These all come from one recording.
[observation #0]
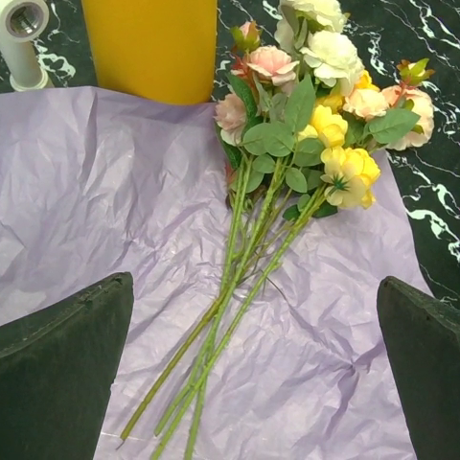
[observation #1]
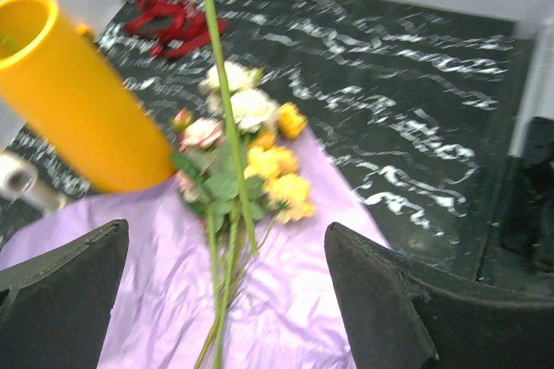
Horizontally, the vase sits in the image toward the left.
